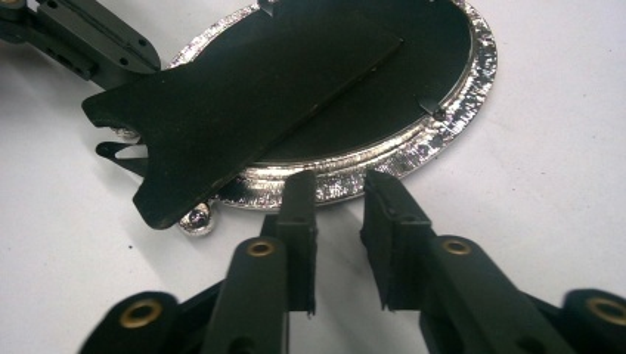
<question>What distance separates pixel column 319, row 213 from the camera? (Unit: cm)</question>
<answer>around 11.5 cm</answer>
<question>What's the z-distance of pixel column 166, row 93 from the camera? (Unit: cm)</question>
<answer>around 12.2 cm</answer>
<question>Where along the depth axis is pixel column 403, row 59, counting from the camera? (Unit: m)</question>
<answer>around 0.137 m</answer>
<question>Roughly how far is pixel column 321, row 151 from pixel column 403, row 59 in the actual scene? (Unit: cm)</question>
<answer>around 6.4 cm</answer>
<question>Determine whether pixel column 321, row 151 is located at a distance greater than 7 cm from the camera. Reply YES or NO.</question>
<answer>YES</answer>
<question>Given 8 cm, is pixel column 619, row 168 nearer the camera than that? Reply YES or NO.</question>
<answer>NO</answer>
